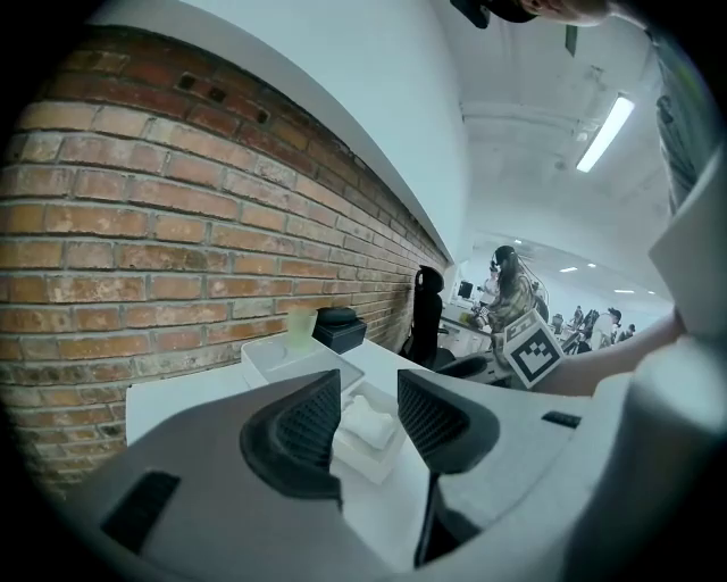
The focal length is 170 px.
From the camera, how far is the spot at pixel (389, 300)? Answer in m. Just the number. 1.106
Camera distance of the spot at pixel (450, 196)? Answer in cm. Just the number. 123.6
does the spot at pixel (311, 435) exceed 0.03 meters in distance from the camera yep
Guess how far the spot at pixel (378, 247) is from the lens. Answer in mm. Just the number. 825
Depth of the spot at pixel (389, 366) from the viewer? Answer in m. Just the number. 0.575
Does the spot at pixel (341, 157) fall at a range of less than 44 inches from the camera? yep
